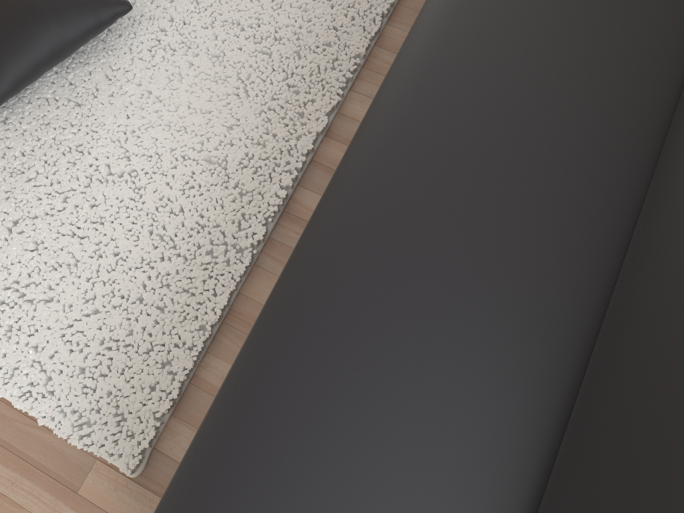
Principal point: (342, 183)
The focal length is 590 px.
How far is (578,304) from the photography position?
1.06 metres

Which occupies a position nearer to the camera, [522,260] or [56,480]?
[522,260]

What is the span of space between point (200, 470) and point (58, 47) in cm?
130

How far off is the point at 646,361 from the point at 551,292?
20cm

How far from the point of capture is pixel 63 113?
1771mm

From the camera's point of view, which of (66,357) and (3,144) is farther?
(3,144)

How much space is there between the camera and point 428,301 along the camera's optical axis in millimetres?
1073

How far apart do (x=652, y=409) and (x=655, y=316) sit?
0.15 meters

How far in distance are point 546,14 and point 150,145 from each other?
1126 millimetres

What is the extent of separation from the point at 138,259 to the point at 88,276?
0.14 meters

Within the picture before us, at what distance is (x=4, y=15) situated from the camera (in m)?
1.69

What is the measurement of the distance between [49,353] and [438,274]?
3.49 ft

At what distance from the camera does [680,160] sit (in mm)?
1065

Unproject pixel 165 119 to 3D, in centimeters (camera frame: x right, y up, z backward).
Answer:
(-53, 19, -175)

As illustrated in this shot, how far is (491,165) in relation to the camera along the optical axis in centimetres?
116

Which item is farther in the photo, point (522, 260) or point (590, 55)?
point (590, 55)

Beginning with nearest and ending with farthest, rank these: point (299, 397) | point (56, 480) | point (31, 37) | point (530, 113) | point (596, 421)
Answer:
point (596, 421) < point (299, 397) < point (530, 113) < point (56, 480) < point (31, 37)

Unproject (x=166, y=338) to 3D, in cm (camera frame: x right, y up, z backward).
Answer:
(-45, -40, -152)

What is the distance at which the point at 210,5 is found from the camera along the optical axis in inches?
74.3

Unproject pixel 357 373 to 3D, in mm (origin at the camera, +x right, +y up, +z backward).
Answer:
(28, -334, -1038)

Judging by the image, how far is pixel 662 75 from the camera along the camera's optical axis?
3.96ft

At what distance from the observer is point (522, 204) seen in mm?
1129

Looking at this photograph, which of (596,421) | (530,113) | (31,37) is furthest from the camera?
(31,37)
